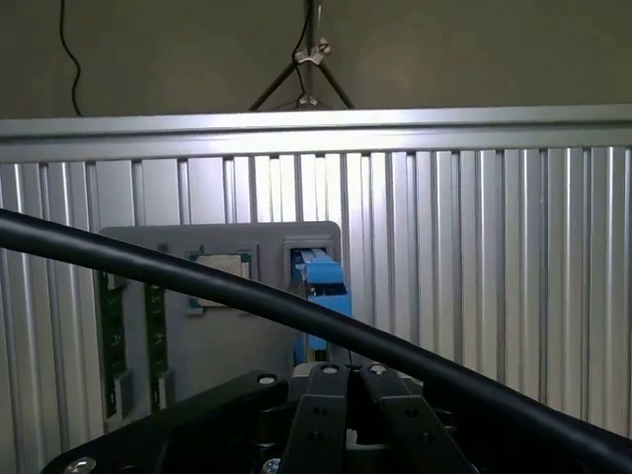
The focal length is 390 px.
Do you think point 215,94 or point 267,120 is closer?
point 267,120

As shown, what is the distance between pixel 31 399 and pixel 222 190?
25.2 cm

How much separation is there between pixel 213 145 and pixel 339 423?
0.296 meters

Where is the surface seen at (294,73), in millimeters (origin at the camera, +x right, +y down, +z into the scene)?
(-58, -464, 1070)

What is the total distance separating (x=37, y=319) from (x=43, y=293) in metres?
0.024

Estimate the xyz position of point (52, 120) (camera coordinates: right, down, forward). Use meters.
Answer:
(-0.224, -0.103, 0.328)

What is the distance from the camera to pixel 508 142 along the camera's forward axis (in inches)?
13.66

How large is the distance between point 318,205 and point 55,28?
126.8 centimetres

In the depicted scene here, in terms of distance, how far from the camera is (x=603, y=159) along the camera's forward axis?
0.353 m

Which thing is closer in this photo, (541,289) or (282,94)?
(541,289)

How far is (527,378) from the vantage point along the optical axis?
14.05 inches

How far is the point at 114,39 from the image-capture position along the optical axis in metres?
1.147

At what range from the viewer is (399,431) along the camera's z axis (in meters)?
0.080

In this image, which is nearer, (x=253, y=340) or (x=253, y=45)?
(x=253, y=340)

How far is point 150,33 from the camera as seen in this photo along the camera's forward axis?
3.782ft

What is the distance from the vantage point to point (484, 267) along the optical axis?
1.149 feet

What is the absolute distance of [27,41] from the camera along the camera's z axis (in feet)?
3.742

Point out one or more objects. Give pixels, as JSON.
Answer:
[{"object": "small square chip", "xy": [218, 267]}, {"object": "black cable", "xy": [119, 255]}]
